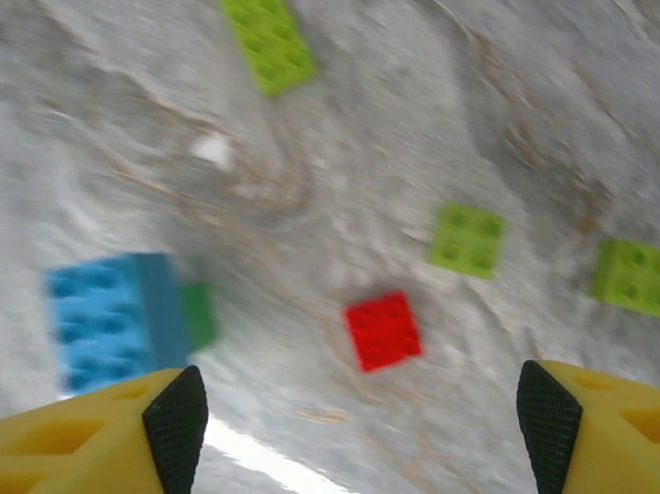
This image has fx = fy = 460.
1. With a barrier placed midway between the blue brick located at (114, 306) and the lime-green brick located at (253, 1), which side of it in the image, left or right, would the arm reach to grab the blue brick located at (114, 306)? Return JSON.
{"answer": "left"}
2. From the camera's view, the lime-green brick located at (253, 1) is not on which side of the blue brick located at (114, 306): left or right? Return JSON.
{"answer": "left"}
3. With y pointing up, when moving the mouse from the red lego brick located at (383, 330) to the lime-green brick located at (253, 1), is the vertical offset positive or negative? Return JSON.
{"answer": "positive"}
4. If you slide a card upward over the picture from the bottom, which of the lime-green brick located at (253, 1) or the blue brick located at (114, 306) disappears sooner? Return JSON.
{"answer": "the blue brick"}
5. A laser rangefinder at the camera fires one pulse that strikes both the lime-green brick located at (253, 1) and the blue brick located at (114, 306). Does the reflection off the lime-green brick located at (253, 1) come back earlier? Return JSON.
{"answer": "no"}
